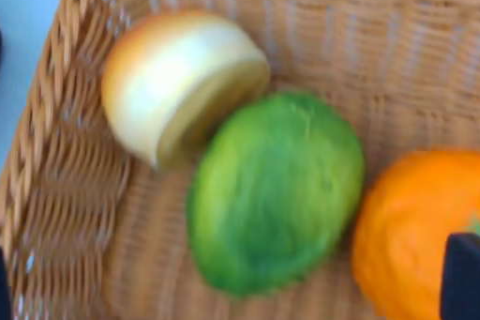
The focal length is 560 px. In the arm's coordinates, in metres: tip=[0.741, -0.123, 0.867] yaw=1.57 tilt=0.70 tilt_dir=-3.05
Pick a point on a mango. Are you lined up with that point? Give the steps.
Mango: pixel (273, 189)
Where the gripper would land if lowered vertically: (236, 285)
Offset right in the picture ≈ 0.015 m
Offset up in the picture ≈ 0.033 m
Picture right, in the arm's axes = (cos(yaw), sin(yaw)) = (cos(1.57), sin(1.57)) = (0.001, 1.000)
Picture up, in the arm's axes = (-sin(yaw), cos(yaw)) = (-1.000, 0.001)
Move = offset right × picture right + offset up × picture up = 0.015 × (0.001, 1.000) + 0.033 × (-1.000, 0.001) = (-0.033, 0.015) m
Target = tip + move = (0.741, -0.123) + (-0.033, 0.015) = (0.708, -0.108) m
Distance to move = √((-0.033)² + 0.015²) = 0.036 m
Lined up (within 0.02 m)? 0.036 ≥ 0.02, so no
